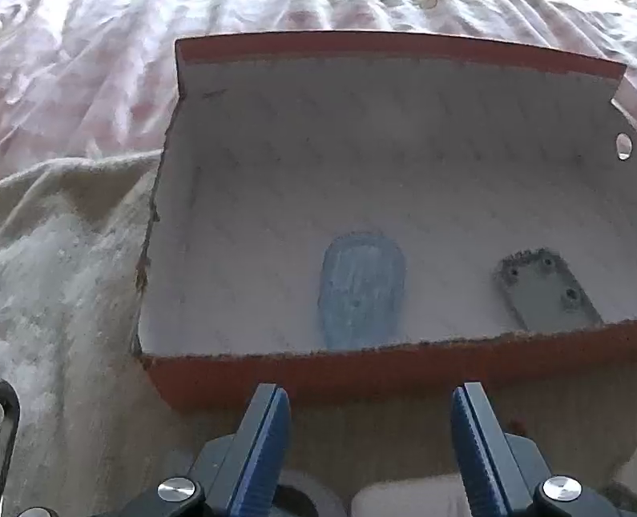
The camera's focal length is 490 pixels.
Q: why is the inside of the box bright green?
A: it's not green, it's whitish grey
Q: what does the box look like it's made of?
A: it looks like it's made of cardboard.
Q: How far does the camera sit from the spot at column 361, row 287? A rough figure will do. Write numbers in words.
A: twenty-three centimetres
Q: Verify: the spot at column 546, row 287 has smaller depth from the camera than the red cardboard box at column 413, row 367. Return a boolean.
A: false
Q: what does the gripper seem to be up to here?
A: maybe picking items from or placing them in a box
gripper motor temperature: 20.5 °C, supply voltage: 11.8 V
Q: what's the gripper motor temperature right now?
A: 20.5 °C
